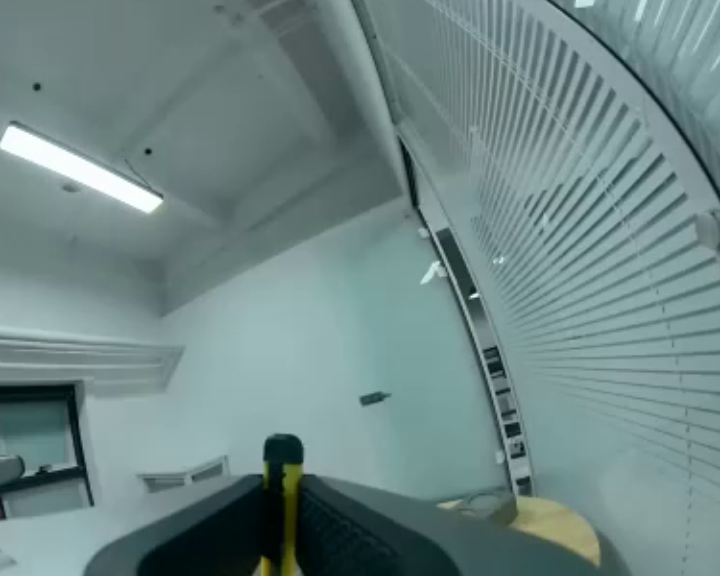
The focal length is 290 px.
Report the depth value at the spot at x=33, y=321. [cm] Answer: 151.9 centimeters
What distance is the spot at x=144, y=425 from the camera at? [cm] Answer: 228.4 centimeters
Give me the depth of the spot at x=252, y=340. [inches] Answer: 99.4 inches
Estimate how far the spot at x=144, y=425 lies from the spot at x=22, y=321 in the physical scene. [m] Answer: 1.658 meters
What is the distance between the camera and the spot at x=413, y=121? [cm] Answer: 129.3 centimeters
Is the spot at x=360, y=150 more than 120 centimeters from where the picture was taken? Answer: yes
